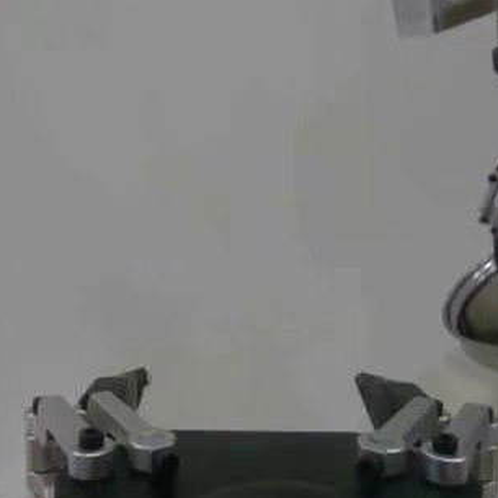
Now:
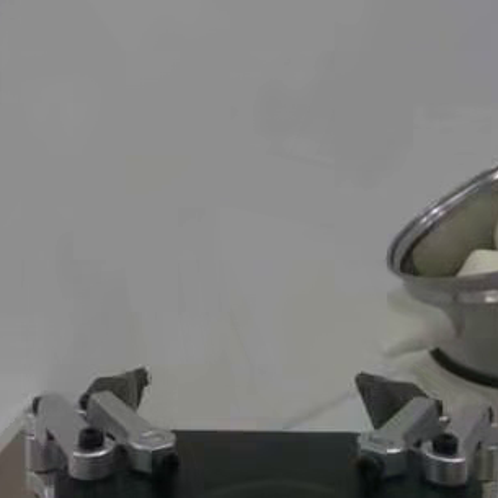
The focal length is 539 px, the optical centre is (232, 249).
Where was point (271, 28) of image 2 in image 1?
[314, 78]
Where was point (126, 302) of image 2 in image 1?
[165, 346]
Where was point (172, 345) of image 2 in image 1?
[210, 389]
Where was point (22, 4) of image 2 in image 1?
[70, 55]
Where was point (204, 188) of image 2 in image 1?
[245, 234]
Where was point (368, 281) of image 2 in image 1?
[410, 329]
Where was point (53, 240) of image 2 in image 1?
[94, 283]
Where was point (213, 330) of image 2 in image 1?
[252, 375]
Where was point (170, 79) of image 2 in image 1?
[213, 127]
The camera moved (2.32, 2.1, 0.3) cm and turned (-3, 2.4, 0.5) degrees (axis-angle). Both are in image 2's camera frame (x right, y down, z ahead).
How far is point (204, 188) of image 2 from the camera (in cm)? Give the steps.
Same point in image 1: (245, 234)
Lens distortion: small
Without the rotation = (245, 234) rotated by (3, -2.4, -0.5) degrees = (222, 206)
Disparity in x = 222 - 204 = 18 px
Pixels from centre = 222 - 232 = -10 px
Depth = (focal length × move right - pixels from centre × move ahead) / disparity = (539 × 2.32 - (-10) × 0.3) / 18 = (1250.48 - (-3)) / 18 = 1253.48 / 18 = 69.6 cm
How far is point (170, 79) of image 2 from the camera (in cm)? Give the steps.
Same point in image 1: (213, 127)
Lens distortion: small
Without the rotation = (213, 127) rotated by (3, -2.4, -0.5) degrees = (189, 97)
Disparity in x = 189 - 170 = 19 px
Pixels from centre = 189 - 232 = -43 px
Depth = (focal length × move right - pixels from centre × move ahead) / disparity = (539 × 2.32 - (-43) × 0.3) / 19 = (1250.48 - (-12.9)) / 19 = 1263.38 / 19 = 66.5 cm
